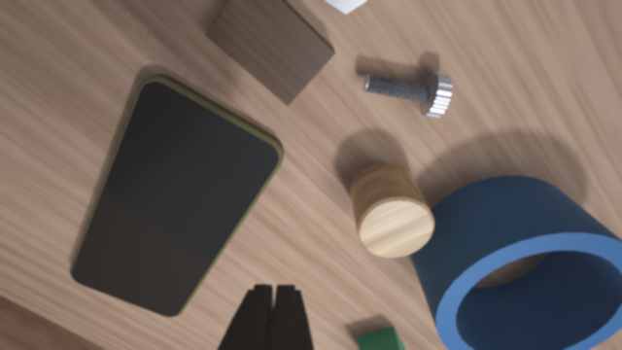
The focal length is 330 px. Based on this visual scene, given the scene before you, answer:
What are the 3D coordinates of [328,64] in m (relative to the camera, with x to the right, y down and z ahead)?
(0.008, -0.050, 0.150)

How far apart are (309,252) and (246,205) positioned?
0.053 m

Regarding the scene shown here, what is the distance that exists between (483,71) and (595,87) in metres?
0.054

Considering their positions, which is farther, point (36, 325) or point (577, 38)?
point (36, 325)

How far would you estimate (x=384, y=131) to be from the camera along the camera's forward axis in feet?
0.543

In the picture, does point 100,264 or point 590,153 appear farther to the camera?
point 100,264

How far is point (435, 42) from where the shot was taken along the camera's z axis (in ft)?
0.476

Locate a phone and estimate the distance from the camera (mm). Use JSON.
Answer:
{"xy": [172, 196], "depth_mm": 176}

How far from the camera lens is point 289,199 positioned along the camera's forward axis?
0.186 m

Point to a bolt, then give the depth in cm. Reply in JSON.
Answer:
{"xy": [408, 90], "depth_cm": 14.3}

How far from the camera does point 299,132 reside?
166 mm

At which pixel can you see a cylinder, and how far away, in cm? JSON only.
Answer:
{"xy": [390, 211], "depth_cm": 14.6}

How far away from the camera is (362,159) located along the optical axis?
17.3cm

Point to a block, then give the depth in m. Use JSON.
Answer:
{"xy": [271, 44], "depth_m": 0.131}

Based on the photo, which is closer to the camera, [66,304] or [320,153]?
[320,153]

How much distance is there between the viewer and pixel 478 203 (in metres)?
0.165

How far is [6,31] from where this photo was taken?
14.5cm

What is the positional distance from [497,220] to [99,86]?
7.71 inches

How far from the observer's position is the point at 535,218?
0.476ft

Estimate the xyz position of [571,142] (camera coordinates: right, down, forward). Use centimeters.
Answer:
(13.2, -1.6, 16.7)
